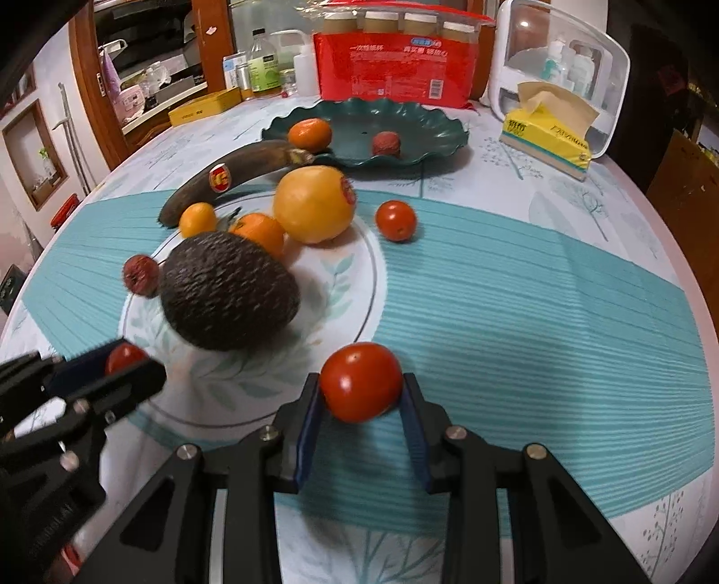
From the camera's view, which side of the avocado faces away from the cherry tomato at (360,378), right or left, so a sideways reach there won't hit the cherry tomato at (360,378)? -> Left.
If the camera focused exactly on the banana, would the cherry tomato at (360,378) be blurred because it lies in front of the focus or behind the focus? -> In front of the focus.
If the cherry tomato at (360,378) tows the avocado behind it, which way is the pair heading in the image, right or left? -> Right.
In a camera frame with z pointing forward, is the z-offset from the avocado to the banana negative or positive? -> Positive.
